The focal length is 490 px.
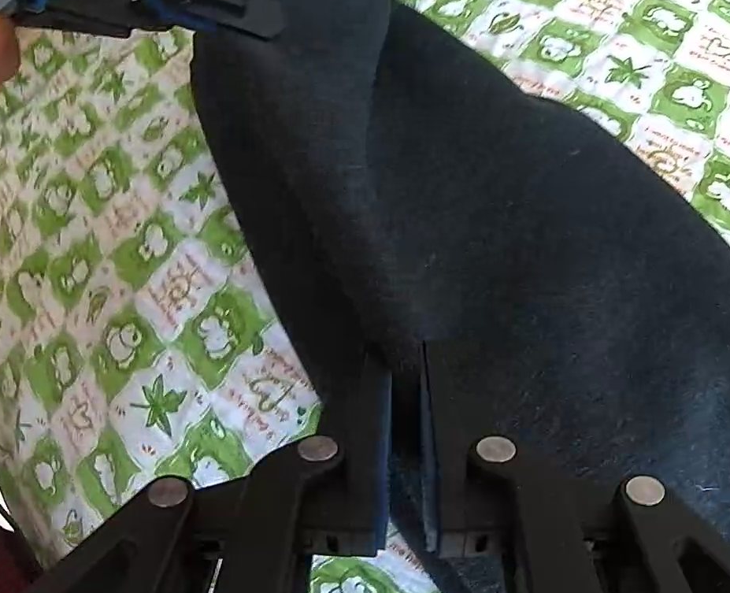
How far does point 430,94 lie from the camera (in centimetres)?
20.8

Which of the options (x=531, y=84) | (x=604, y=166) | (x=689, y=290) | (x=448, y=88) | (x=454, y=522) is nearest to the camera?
(x=454, y=522)

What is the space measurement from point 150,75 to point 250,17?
19.7 centimetres

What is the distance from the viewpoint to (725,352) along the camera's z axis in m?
0.131

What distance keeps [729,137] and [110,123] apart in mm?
409

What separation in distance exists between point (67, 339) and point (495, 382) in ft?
0.783

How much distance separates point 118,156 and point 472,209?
256 mm

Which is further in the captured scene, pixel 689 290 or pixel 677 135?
pixel 677 135

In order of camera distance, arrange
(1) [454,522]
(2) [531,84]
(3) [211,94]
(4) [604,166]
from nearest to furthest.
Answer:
(1) [454,522], (4) [604,166], (2) [531,84], (3) [211,94]

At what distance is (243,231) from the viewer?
9.27 inches

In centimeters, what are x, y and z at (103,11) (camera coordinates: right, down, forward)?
(-12.1, -12.1, 16.6)

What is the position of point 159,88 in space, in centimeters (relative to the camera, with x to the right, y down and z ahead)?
(-16.1, -15.3, 32.3)

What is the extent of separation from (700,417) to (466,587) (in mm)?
96

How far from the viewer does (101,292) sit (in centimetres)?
25.4

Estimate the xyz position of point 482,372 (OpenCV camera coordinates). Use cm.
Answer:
(3.8, 2.5, 15.5)

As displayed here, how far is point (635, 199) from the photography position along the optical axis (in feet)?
0.540

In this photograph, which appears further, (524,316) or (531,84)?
(531,84)

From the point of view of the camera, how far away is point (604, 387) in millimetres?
143

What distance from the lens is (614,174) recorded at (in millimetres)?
172

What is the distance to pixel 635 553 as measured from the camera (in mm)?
57

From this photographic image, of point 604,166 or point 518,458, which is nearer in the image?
point 518,458

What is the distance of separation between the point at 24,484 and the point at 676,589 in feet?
0.993

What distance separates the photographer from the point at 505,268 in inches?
6.65
